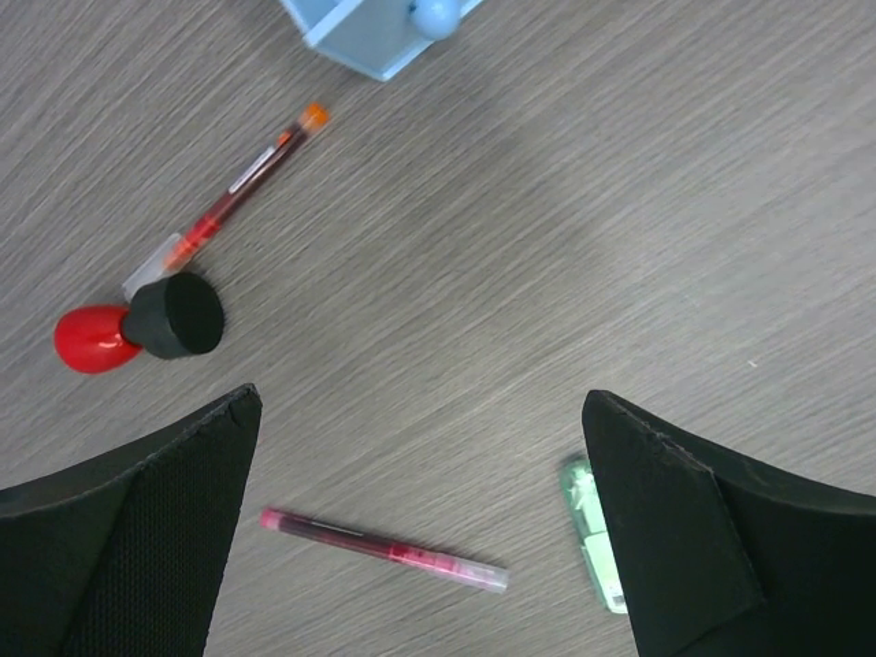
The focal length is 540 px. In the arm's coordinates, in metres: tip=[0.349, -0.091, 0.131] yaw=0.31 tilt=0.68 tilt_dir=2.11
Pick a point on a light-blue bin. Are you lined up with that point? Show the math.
Light-blue bin: at (372, 37)
Spot straight below the gripper: (473, 319)
Error right in the image ≈ -0.032 m
Error up in the image ≈ 0.112 m
Image right, in the arm's axes = (cos(yaw), sin(yaw)) = (cos(0.31), sin(0.31)) = (0.952, 0.305)
Image up, in the arm's axes = (-sin(yaw), cos(yaw)) = (-0.305, 0.952)
Move = error right × image right + error up × image up = -0.032 × (0.952, 0.305) + 0.112 × (-0.305, 0.952) = (-0.065, 0.097) m
Goal = tip + move = (0.349, -0.091) + (-0.065, 0.097) = (0.284, 0.006) m
Length of the move = √((-0.065)² + 0.097²) = 0.117 m
Lined up (within 0.02 m)? 0.117 ≥ 0.02, so no
